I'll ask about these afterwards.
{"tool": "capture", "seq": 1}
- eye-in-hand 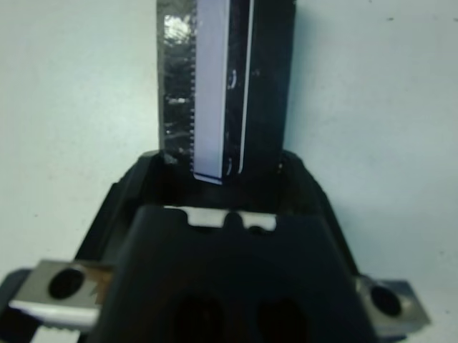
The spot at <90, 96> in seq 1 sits 13.4 cm from the camera.
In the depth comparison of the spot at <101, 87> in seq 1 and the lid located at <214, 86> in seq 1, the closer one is the lid located at <214, 86> in seq 1.
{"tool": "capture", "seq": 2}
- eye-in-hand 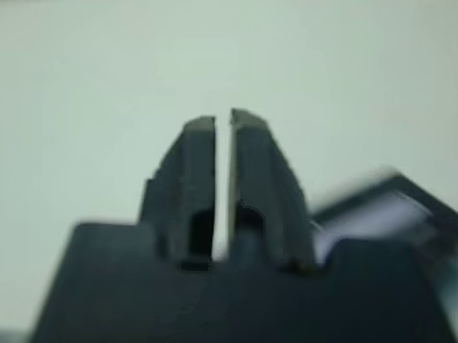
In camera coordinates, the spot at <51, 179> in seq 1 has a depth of 13.5 cm.
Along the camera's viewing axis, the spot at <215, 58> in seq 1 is 8.8 cm out.
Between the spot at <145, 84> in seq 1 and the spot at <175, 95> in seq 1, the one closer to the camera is the spot at <175, 95> in seq 1.
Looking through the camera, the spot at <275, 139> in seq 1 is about 9.7 cm away.
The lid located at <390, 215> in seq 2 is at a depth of 23.9 cm.
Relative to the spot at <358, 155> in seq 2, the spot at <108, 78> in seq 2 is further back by 7.6 cm.
